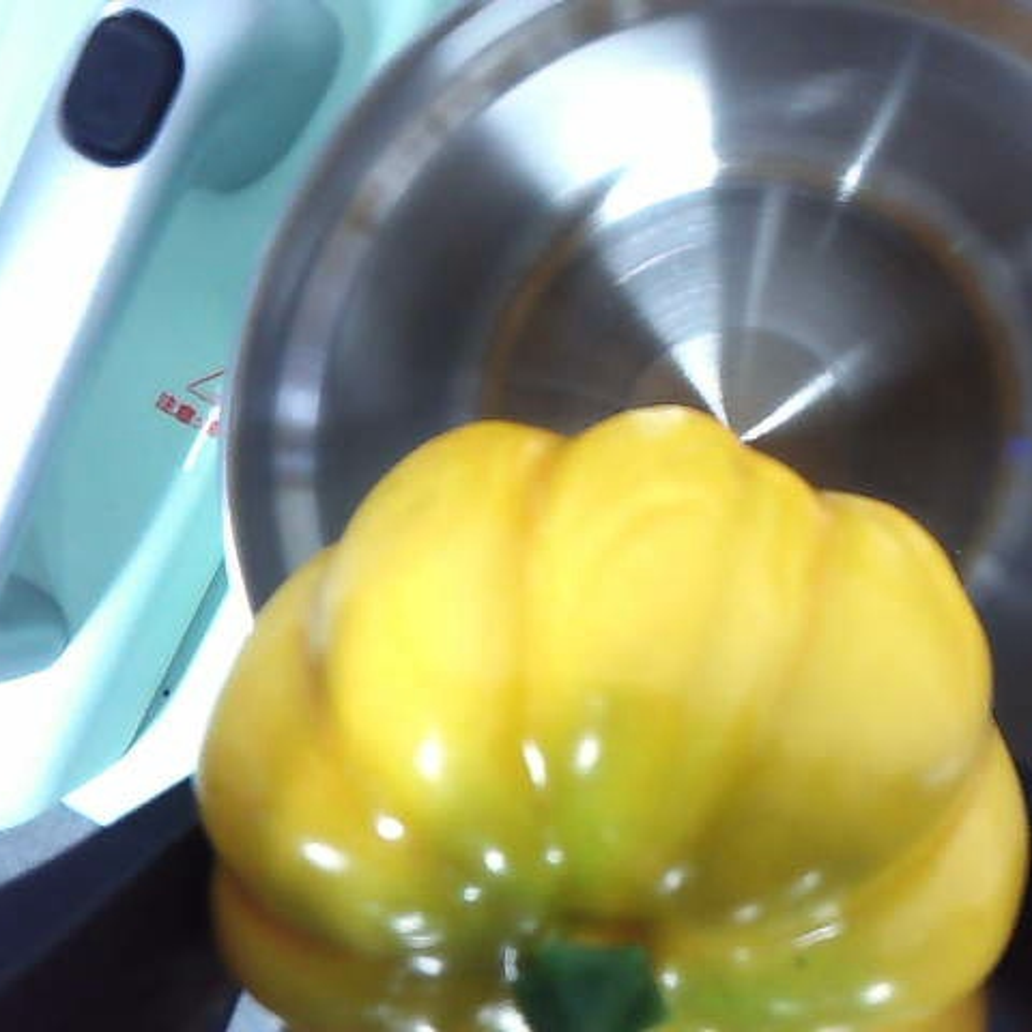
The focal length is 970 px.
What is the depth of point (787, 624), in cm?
7.3
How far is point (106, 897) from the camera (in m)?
0.080
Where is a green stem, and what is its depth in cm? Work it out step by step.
Location: (585, 987)
Edge pixels: (514, 985), (658, 985)
Size in the image = 658 - 514 = 144 px
Physical size ≈ 1.0 cm
Depth = focal length * physical size / size in the image = 970 * 1.0 / 144 = 6.7 cm
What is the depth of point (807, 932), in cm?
6.9
